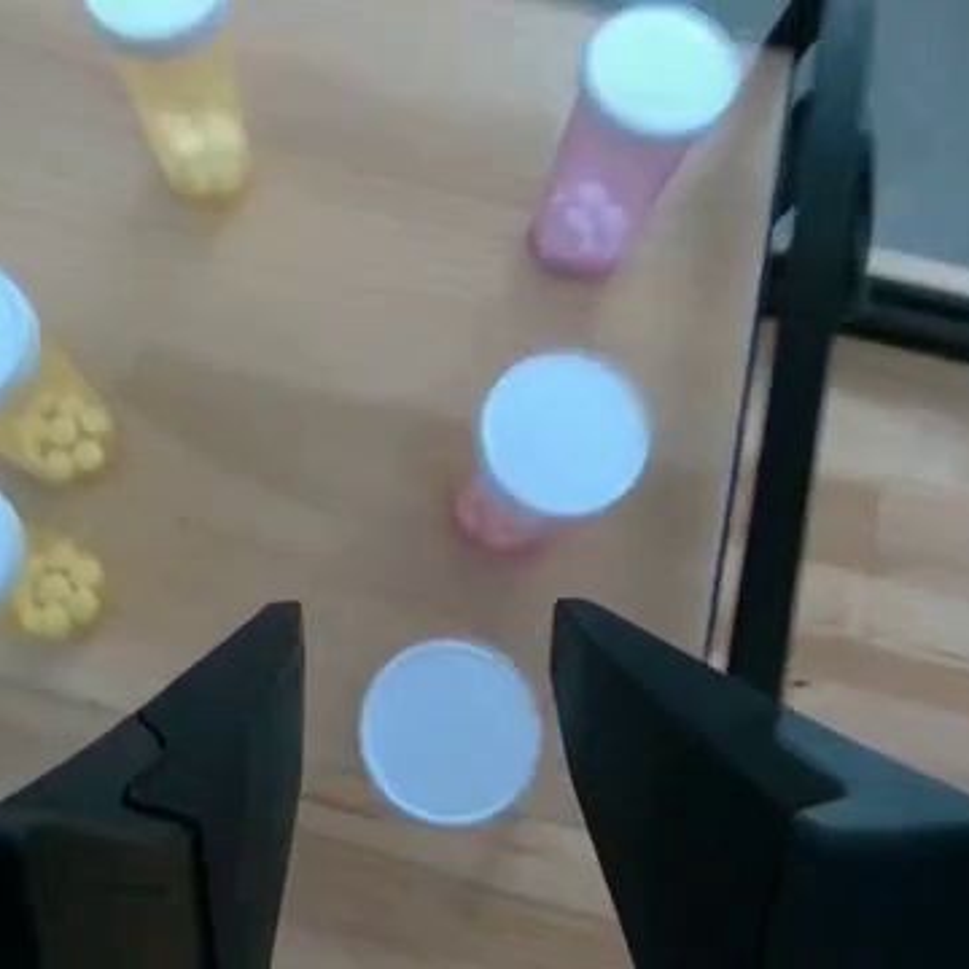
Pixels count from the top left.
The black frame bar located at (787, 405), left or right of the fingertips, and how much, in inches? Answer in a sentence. The side offset from the fingertips to the black frame bar located at (787, 405) works out to 2.8in to the right.
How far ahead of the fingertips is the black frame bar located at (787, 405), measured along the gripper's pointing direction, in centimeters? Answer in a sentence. Looking down the gripper's axis, the fingertips are behind the black frame bar located at (787, 405) by 6.7cm.
